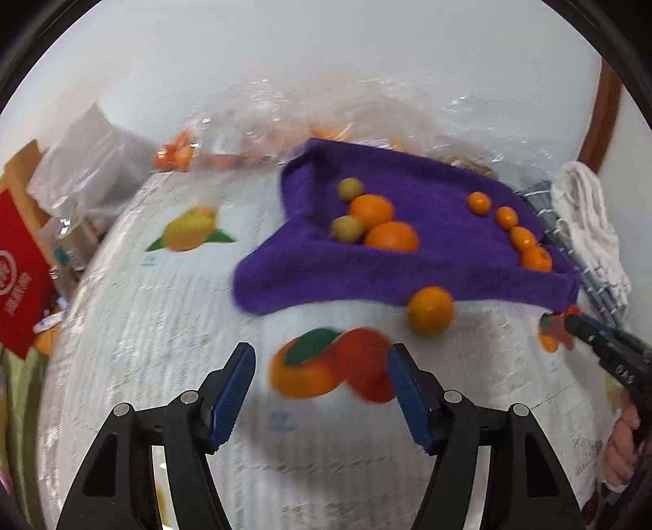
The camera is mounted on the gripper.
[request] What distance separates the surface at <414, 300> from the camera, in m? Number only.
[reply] 0.161
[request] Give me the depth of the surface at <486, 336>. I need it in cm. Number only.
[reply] 17.1
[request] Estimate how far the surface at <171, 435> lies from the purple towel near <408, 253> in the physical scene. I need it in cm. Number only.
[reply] 16.4
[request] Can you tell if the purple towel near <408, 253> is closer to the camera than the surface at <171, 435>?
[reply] No.
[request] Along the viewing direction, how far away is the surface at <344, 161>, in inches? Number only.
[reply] 11.6
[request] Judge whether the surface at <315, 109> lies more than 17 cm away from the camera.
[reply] Yes.
